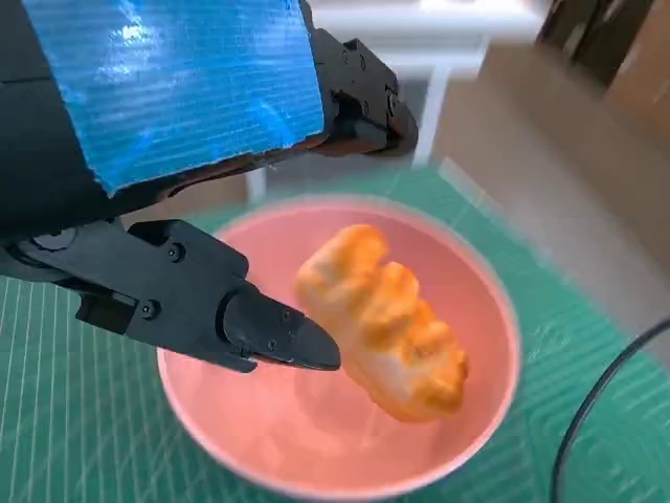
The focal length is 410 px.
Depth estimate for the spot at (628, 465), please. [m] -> Looks like 0.278 metres.
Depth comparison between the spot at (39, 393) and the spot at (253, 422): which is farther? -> The spot at (39, 393) is farther.
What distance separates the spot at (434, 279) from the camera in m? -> About 0.286 metres.
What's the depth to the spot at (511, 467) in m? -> The depth is 0.273 metres.
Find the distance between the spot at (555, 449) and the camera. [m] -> Somewhere near 0.284 metres.
